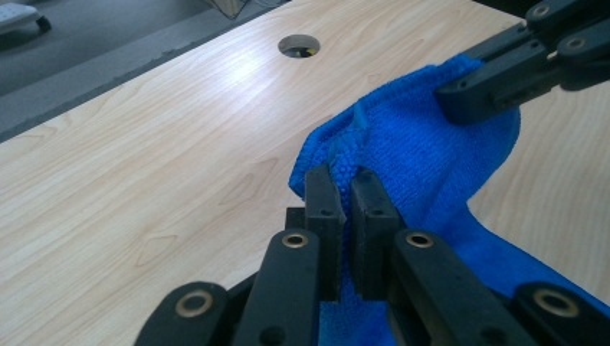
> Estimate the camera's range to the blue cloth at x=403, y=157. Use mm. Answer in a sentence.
The range from the camera to the blue cloth at x=403, y=157 is 115 millimeters.
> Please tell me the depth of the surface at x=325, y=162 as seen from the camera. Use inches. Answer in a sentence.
From the lens, the surface at x=325, y=162 is about 4 inches away.
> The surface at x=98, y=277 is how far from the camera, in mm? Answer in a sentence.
The range from the camera to the surface at x=98, y=277 is 205 millimeters.
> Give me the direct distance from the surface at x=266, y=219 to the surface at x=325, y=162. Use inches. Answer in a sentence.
Taking depth into account, the surface at x=266, y=219 and the surface at x=325, y=162 are 5 inches apart.
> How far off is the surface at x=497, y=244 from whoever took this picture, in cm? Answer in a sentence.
The distance between the lens and the surface at x=497, y=244 is 21 centimeters.
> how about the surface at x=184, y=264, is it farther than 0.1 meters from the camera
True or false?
True.
